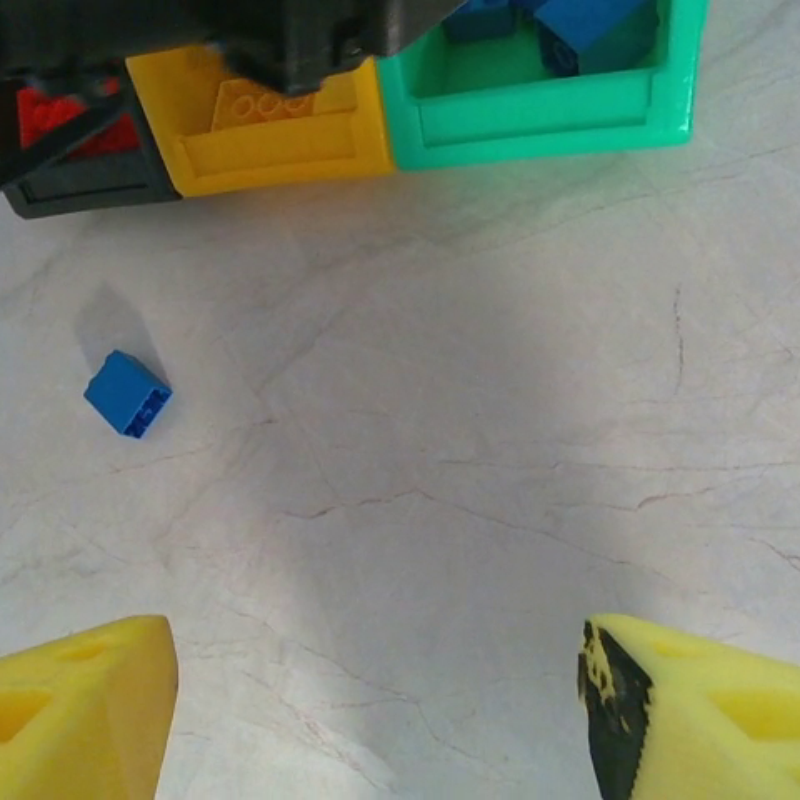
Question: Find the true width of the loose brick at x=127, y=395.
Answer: 4.1 cm.

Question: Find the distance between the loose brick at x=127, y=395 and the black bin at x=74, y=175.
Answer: 13.0 cm.

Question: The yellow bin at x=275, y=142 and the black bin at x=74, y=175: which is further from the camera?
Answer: The black bin.

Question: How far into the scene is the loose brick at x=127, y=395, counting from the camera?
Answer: 34.2 cm.

